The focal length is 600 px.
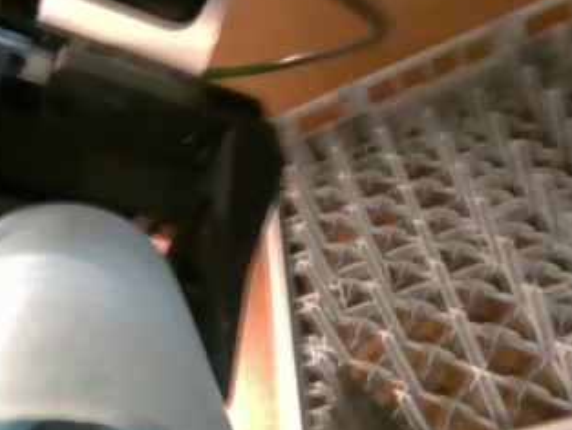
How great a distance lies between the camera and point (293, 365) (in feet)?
1.829

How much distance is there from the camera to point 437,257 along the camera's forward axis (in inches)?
23.37

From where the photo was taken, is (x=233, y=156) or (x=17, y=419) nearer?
(x=17, y=419)

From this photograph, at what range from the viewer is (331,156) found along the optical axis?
2.443ft

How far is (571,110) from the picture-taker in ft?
2.139

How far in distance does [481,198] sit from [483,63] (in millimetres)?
200

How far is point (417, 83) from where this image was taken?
0.739m

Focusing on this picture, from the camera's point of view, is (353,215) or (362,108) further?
(362,108)

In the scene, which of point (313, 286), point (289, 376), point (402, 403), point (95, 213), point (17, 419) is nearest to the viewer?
point (17, 419)

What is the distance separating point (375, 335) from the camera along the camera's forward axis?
562mm

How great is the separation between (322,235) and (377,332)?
148mm

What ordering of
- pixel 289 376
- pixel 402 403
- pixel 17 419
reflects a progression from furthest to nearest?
pixel 289 376, pixel 402 403, pixel 17 419

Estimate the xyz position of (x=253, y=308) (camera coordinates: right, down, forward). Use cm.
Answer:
(-3.9, 10.4, 67.5)

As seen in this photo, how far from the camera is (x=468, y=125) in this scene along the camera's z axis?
2.317 feet

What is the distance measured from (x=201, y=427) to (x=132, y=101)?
0.103m

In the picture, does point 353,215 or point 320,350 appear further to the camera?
point 353,215

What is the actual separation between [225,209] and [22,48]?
0.074 meters

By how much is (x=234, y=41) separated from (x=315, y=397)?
0.510m

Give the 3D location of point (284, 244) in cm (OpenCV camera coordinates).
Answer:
(-0.4, 3.3, 68.2)

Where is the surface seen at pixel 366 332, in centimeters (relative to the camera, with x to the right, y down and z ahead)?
(7.2, 10.7, 56.8)

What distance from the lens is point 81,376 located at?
3.19 inches

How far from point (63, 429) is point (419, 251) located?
0.557 metres

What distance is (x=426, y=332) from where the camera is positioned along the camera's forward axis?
1.786ft
